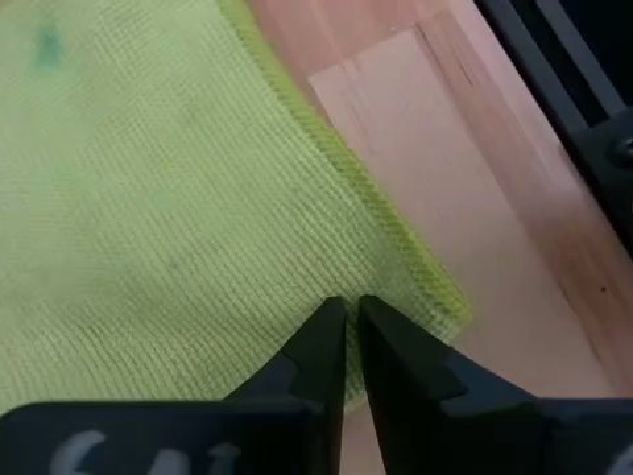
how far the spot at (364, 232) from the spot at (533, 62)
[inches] 2.7 inches
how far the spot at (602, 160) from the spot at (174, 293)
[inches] 4.7 inches
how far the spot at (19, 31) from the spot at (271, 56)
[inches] 2.8 inches
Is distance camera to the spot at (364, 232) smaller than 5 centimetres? no
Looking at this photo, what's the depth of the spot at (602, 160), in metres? 0.115 metres
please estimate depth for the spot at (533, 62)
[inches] 4.8 inches
